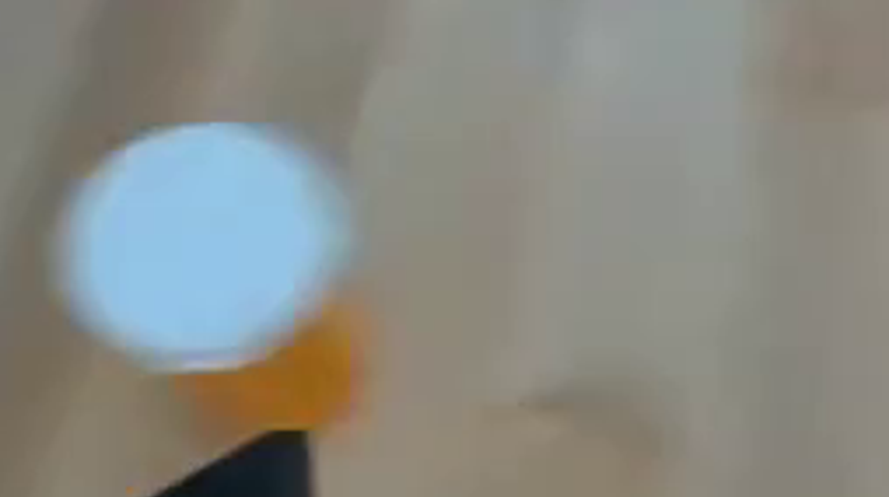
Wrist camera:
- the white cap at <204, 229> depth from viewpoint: 0.202 metres
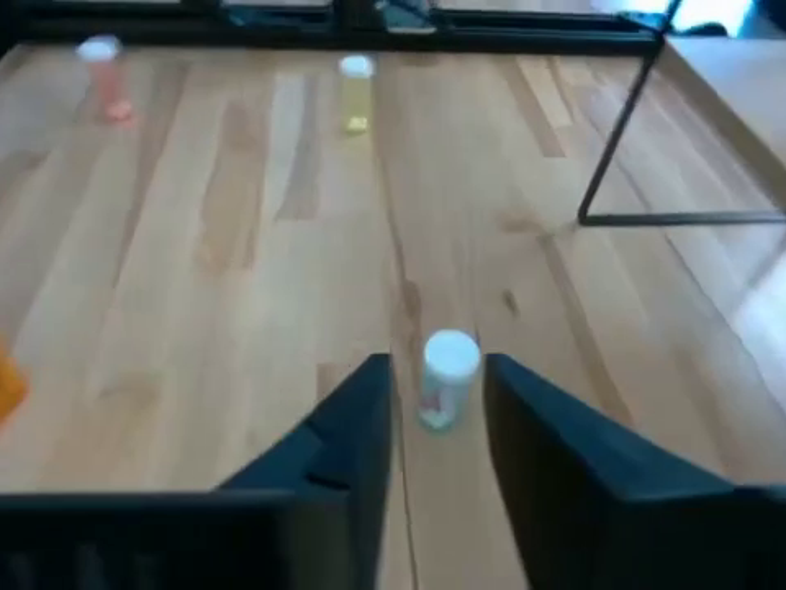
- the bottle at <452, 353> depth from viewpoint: 0.255 metres
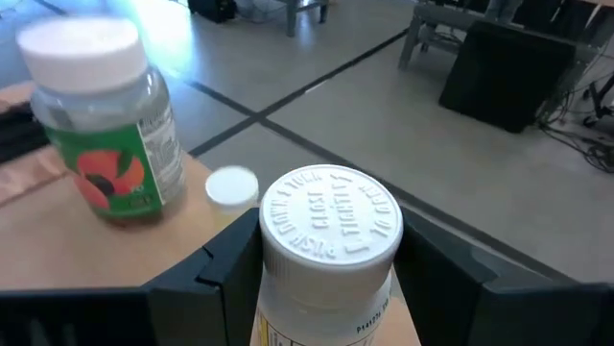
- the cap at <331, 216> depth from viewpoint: 0.091 metres
